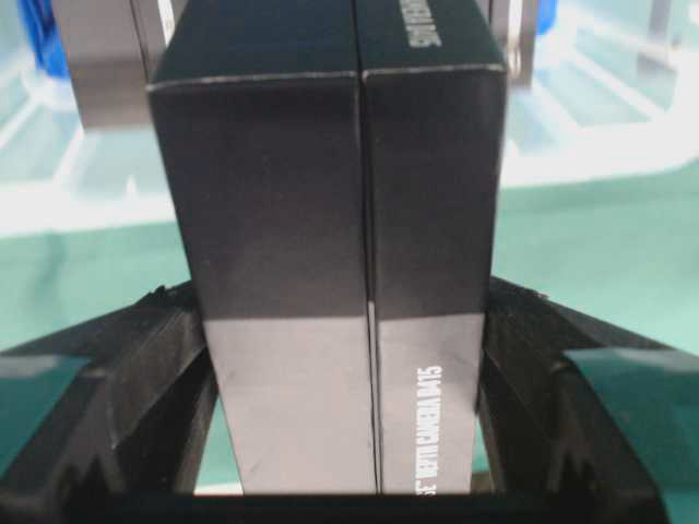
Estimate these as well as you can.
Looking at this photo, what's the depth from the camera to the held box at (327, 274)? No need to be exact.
Measured from the camera, the held box at (327, 274) is 0.12 m away.
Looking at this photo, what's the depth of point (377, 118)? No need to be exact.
Measured from the camera, point (377, 118) is 0.10 m away.
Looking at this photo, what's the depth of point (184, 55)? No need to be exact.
Measured from the camera, point (184, 55) is 0.10 m away.
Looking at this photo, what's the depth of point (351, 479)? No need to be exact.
Measured from the camera, point (351, 479) is 0.15 m away.
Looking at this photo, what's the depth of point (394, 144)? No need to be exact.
Measured from the camera, point (394, 144) is 0.10 m away.
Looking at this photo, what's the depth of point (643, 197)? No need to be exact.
Measured from the camera, point (643, 197) is 0.48 m away.
